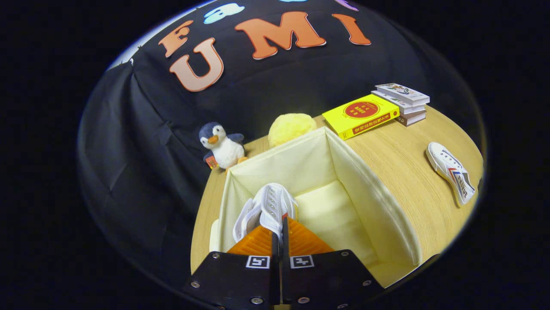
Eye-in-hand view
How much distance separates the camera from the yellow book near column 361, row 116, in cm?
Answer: The yellow book near column 361, row 116 sits about 40.2cm away.
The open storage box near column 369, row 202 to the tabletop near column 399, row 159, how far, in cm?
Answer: Straight line: 26.4cm.
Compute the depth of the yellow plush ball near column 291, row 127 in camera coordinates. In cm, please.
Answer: About 39.4cm from the camera.
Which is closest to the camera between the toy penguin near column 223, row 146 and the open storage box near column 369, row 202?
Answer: The open storage box sits closer.
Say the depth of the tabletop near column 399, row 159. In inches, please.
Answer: The depth is 10.9in.
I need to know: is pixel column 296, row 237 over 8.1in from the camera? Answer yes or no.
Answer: no
